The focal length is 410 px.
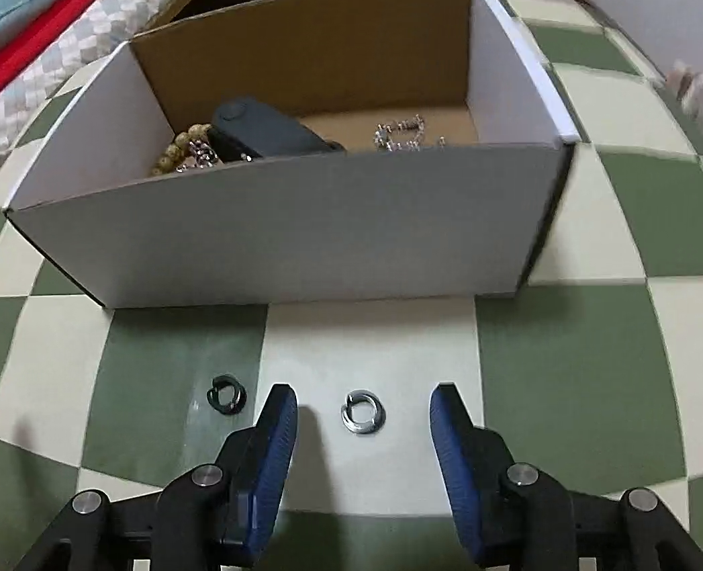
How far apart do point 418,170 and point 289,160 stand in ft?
0.098

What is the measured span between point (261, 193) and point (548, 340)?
0.104 metres

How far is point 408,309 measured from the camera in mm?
144

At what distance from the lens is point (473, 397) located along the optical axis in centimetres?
12.5

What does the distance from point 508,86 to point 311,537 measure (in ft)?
0.520

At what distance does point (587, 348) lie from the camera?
12.7 cm

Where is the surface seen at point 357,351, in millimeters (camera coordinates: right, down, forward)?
(2, 22, 139)

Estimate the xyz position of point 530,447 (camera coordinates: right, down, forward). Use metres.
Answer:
(0.056, 0.051, 0.114)

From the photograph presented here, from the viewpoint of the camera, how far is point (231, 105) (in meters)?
0.134

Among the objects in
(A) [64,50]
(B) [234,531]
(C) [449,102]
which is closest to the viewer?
(B) [234,531]

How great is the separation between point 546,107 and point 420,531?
0.122 m

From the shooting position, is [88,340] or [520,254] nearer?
[520,254]

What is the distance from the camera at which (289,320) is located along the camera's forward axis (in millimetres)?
148

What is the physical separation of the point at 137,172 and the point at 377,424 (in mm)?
166

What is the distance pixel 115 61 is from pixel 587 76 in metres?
0.271

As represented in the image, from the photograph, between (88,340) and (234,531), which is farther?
(88,340)

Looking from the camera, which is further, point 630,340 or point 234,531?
point 630,340

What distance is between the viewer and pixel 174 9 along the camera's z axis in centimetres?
64.0

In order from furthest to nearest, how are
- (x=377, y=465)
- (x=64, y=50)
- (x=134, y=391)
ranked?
(x=64, y=50) > (x=134, y=391) > (x=377, y=465)

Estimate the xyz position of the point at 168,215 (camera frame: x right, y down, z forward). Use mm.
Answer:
(-52, -20, 108)

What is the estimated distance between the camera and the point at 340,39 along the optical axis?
0.560ft

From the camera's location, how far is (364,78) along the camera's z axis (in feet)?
0.620

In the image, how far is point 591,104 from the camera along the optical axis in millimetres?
193
